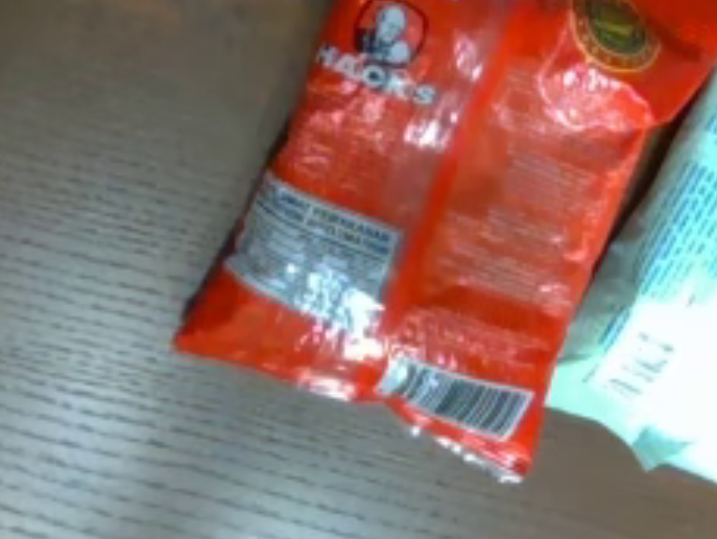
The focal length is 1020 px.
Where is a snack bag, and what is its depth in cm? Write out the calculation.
Location: (521, 45)
Edges: (312, 71), (621, 191)
Size in the image = sqrt((621 - 312)**2 + (191 - 71)**2) = 331 px
True size ~ 8.8 cm
Distance = focal length * true size / size in the image = 1020 * 8.8 / 331 = 27.1 cm
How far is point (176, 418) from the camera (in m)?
0.310
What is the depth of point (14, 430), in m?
0.307
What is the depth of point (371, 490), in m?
0.321
